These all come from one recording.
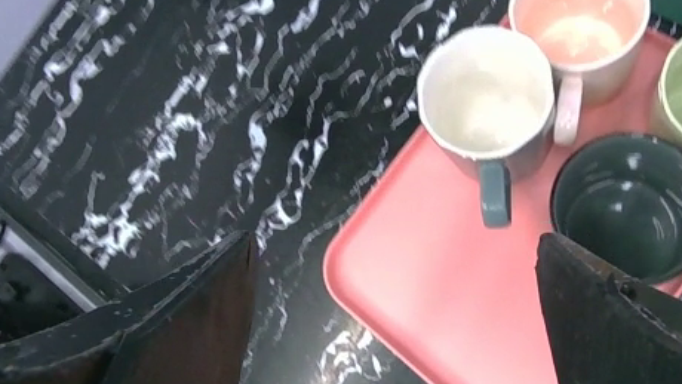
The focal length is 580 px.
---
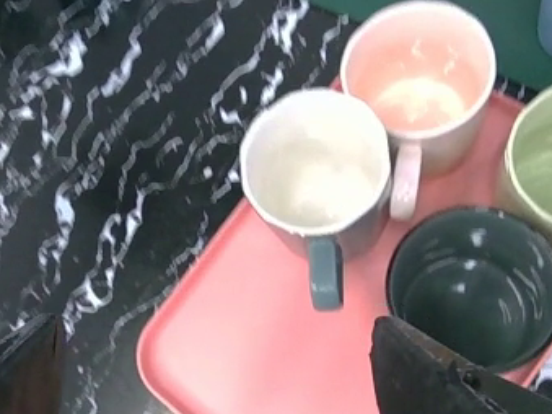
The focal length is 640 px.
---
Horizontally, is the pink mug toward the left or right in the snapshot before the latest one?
Right
